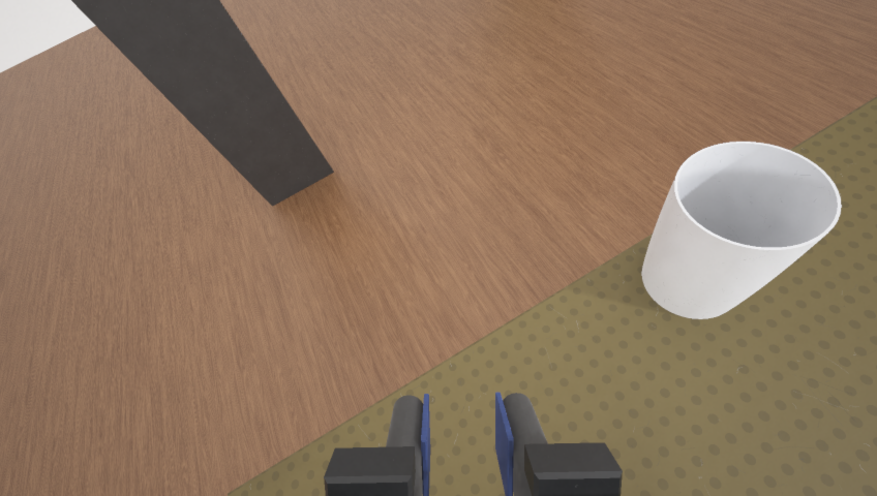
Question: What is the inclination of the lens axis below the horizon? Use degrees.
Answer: Approx. 56°

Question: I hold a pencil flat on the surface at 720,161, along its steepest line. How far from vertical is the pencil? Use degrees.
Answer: Approx. 0°

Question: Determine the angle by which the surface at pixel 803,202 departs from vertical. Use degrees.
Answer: Approx. 0°

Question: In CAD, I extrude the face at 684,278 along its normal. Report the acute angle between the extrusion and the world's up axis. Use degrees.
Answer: Approx. 88°

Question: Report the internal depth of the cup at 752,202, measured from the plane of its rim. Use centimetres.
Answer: Approx. 8.7 centimetres

